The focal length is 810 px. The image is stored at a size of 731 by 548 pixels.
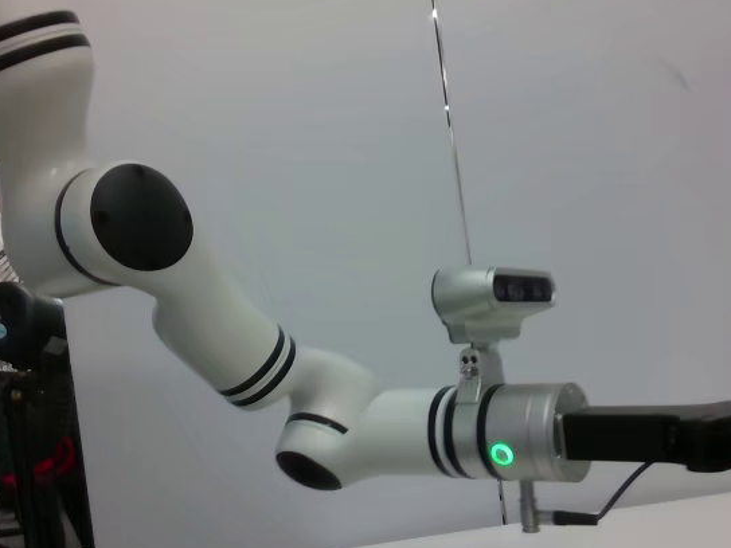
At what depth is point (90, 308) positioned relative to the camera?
84.2cm

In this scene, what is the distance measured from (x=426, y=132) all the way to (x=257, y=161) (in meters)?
0.177

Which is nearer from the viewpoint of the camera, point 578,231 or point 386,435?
point 386,435

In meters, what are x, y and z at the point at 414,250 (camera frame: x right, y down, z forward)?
(0.051, -0.024, 0.842)

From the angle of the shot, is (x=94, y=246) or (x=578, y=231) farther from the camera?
(x=578, y=231)

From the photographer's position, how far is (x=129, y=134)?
836mm

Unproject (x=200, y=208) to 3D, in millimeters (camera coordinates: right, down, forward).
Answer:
(-168, -66, 837)

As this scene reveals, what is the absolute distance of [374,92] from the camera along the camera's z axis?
0.841 m

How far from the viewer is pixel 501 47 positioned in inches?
33.42

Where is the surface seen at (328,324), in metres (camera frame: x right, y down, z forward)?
(-0.038, 0.052, 0.840)

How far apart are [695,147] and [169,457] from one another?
63.6cm

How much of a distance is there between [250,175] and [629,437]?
487 mm

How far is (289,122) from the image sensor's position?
83.9 centimetres

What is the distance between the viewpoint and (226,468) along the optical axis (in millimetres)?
841

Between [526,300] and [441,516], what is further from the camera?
[441,516]

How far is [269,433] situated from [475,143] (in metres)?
0.369

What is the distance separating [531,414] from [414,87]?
43.4 centimetres

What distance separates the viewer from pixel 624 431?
1.619 feet

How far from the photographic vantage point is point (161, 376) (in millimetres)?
842

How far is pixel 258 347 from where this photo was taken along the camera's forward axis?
1.836 feet

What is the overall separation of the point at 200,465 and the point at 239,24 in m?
0.451
